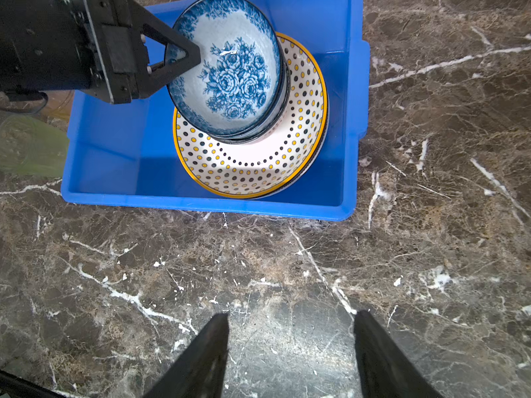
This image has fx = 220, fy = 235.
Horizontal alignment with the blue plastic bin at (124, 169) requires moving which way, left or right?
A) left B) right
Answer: A
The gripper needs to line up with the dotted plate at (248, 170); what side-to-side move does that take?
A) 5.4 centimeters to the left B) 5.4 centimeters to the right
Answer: A
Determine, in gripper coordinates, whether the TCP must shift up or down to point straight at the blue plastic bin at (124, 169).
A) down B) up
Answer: A
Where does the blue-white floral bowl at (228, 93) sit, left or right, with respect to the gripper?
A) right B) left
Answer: B
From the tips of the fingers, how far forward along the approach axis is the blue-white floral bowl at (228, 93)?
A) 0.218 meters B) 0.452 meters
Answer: A
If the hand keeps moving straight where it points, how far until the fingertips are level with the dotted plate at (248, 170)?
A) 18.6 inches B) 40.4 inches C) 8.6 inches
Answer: C
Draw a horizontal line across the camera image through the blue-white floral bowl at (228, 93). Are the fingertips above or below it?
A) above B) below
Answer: B
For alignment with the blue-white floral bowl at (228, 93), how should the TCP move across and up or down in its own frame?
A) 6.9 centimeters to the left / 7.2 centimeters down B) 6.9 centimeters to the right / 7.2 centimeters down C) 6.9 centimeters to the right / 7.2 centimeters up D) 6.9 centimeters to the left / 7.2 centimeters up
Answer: D
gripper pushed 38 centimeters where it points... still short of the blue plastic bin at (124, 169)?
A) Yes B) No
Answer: B
